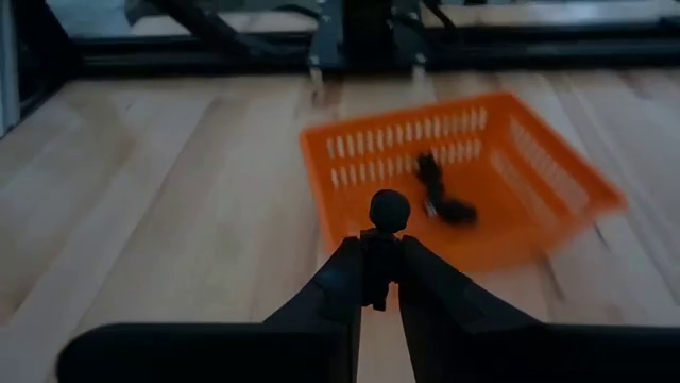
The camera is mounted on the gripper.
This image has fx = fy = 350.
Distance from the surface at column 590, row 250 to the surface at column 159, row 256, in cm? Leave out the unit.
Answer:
28
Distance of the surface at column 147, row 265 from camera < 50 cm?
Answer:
yes
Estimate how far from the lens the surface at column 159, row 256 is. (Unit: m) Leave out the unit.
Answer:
0.23
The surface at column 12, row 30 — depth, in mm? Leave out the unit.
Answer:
343
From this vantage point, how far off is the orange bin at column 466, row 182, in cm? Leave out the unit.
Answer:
26
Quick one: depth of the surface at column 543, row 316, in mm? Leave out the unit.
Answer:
190
